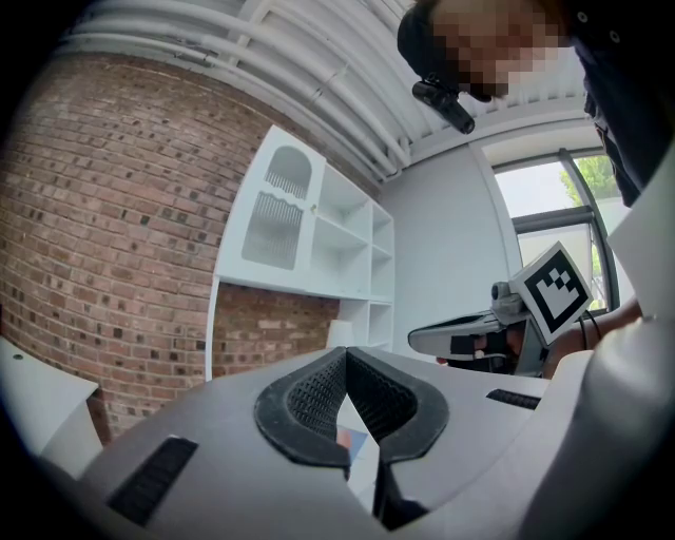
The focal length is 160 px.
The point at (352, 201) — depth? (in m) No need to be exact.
1.01 meters

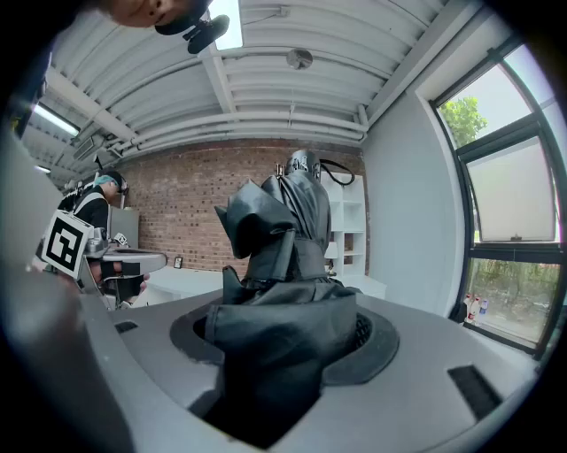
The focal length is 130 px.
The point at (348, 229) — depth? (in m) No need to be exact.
1.37 meters

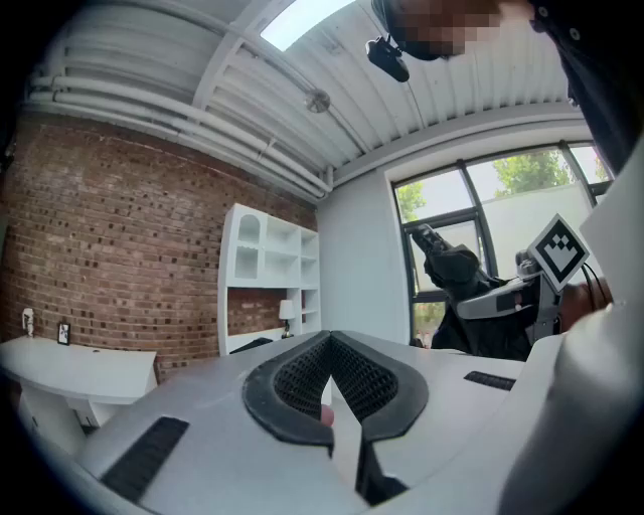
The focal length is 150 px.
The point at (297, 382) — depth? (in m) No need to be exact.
0.07 meters

